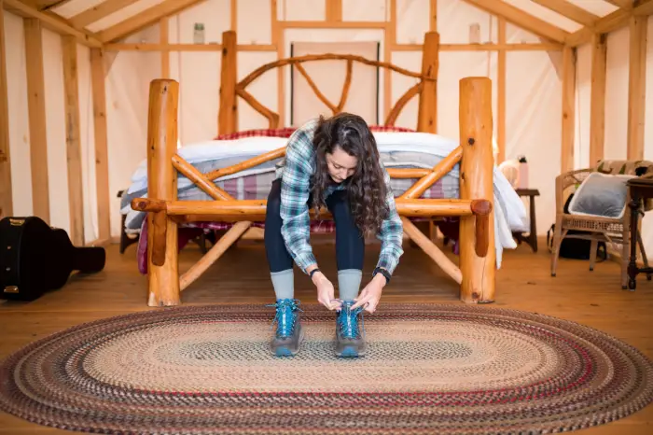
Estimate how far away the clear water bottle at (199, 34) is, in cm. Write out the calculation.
Endpoints: (199, 22), (199, 43)
Real span ≈ 15.5 cm
Apparent span = 43 − 22 = 21 px
Focal length ≈ 650 px
Distance = focal length × real span / apparent span = 650 × 15.5 / 21 = 479.8 cm
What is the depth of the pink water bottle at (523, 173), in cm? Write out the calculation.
Endpoints: (523, 155), (523, 188)
Real span ≈ 22.3 cm
Apparent span = 188 − 155 = 33 px
Distance = focal length × real span / apparent span = 650 × 22.3 / 33 = 439.2 cm
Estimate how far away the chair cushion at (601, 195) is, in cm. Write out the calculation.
Endpoints: (568, 212), (634, 176)
Real span ≈ 36.3 cm
Apparent span = √((634 − 568)² + (212 − 176)²) = 75 px
Distance = focal length × real span / apparent span = 650 × 36.3 / 75 = 314.6 cm
